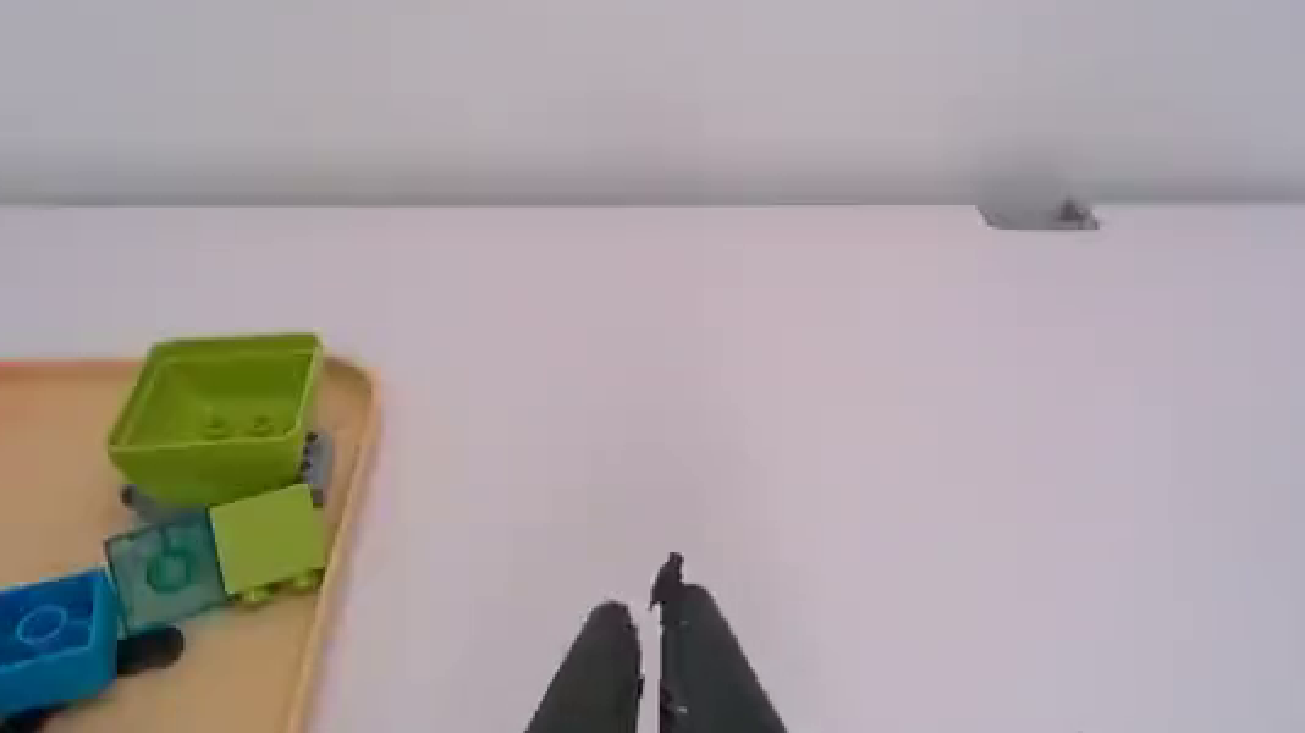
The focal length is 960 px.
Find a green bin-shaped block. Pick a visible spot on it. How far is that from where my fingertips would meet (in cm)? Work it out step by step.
Where the fingertips would meet: pixel (651, 644), depth ≈ 9.5 cm
Green bin-shaped block: pixel (218, 406), depth ≈ 36.8 cm
Forward = object depth − fingertip depth = 36.8 − 9.5 = 27.3 cm
Right of the fingertips ≈ -16.6 cm
Down from the fingertips ≈ 0.8 cm
Total distance = √(forward² + right² + down²) = √(27.3² + (-16.6)² + 0.8²) = 32.0 cm
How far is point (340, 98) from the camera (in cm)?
55.8
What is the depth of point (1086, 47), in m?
0.557
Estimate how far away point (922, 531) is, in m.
0.356
